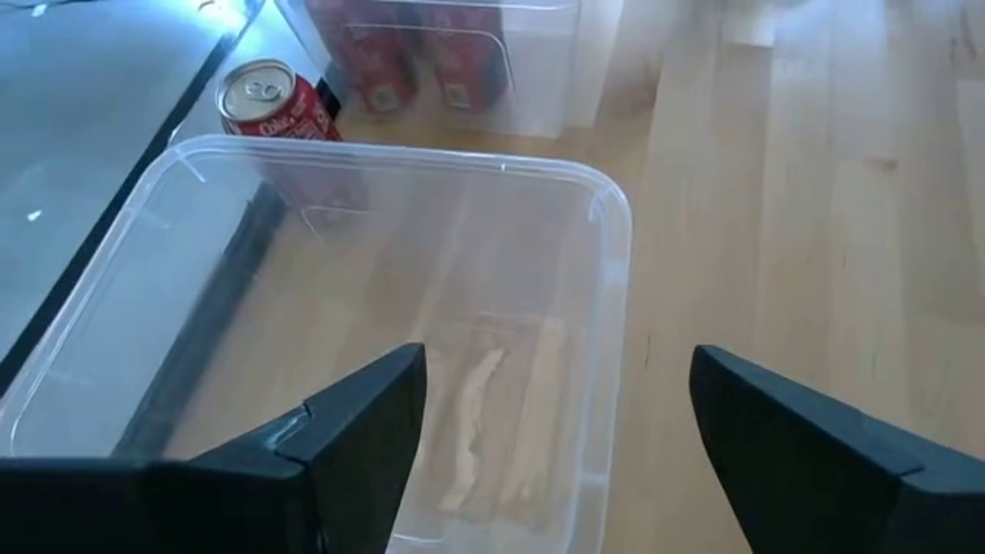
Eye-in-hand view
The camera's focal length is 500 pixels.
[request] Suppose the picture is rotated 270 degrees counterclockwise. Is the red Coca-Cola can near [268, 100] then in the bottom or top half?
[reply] top
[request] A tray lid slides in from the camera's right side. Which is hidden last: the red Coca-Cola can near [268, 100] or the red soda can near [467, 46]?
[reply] the red Coca-Cola can
